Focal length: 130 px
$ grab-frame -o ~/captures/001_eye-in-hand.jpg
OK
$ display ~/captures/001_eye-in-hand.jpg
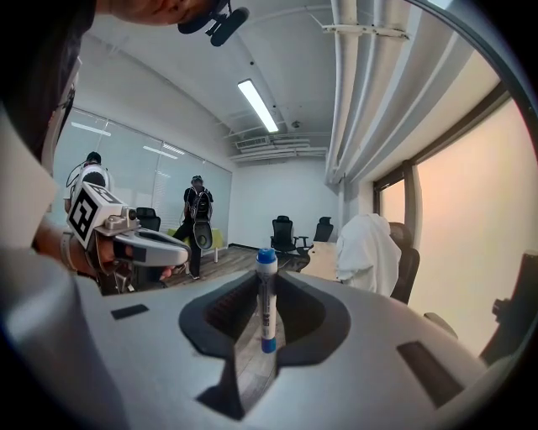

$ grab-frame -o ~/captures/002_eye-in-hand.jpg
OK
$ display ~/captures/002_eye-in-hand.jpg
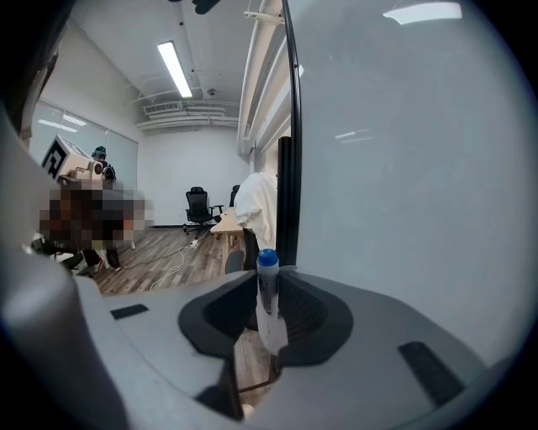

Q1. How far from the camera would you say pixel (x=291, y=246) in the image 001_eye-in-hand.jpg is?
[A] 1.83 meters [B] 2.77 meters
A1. [B]

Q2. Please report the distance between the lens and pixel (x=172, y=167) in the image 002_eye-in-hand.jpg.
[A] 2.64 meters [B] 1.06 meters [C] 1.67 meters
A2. [A]

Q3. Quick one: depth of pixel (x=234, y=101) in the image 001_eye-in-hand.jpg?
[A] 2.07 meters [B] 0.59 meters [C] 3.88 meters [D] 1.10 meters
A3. [A]

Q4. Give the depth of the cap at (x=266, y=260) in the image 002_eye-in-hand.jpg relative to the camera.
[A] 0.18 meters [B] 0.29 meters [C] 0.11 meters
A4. [C]

